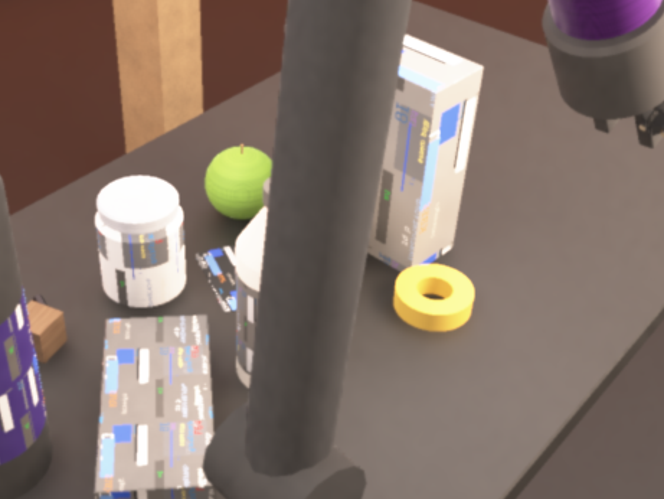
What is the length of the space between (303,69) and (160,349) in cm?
38.4

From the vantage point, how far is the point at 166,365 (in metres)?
0.72

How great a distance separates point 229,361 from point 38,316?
15.9cm

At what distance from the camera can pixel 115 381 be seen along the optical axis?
0.71m

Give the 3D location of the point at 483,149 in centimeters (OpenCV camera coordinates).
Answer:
(16.4, -10.9, 107.2)

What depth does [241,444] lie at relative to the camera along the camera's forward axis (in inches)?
21.60

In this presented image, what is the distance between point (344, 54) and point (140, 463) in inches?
14.35

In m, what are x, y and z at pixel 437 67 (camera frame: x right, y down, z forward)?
(0.086, -0.149, 0.808)

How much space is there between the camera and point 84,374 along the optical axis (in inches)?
30.28

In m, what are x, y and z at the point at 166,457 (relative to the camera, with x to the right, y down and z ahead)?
(-0.113, 0.141, 0.655)

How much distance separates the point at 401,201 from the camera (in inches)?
33.63

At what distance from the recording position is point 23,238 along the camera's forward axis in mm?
903

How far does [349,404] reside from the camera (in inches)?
29.97

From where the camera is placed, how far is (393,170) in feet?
2.77

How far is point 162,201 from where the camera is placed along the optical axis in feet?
2.62
